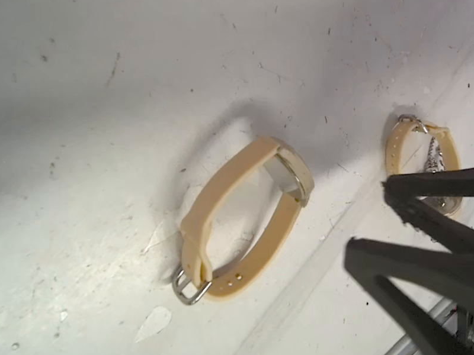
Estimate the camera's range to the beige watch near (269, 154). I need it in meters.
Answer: about 0.173 meters
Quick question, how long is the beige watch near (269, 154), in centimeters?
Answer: about 8.4 centimeters
